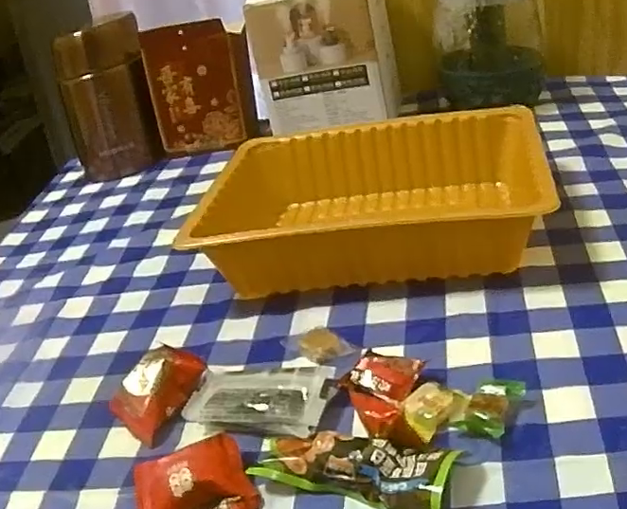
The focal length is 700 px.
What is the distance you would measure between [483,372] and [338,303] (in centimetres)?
14.0

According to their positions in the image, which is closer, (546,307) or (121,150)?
(546,307)

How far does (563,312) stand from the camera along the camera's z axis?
456 millimetres

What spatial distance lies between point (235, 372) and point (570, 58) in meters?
0.67

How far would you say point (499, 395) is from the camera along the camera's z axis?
1.238 feet

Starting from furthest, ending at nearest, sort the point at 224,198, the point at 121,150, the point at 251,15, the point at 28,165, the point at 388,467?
the point at 28,165, the point at 121,150, the point at 251,15, the point at 224,198, the point at 388,467

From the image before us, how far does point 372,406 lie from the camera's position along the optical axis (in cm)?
37.3

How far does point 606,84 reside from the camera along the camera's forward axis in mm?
856

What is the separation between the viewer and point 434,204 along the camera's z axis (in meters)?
0.64

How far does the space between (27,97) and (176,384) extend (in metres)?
0.78

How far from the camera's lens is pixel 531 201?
20.11 inches

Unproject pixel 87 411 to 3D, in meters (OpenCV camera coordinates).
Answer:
(-0.161, 0.102, 0.472)

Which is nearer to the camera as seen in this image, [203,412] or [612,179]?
[203,412]

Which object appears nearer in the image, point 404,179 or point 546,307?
point 546,307

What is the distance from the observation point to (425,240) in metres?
0.49

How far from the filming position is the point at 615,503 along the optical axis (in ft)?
1.01

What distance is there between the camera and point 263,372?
433mm

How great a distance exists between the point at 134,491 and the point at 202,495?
5.6 cm

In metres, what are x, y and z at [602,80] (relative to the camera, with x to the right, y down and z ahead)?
(0.370, -0.247, 0.874)

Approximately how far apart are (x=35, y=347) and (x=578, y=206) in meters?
0.48

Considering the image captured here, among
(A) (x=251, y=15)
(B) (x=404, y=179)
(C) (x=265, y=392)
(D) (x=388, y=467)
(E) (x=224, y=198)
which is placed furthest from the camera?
(A) (x=251, y=15)

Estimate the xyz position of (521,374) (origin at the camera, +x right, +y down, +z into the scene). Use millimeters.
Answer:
(125, 71, 409)

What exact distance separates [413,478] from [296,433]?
0.291 feet
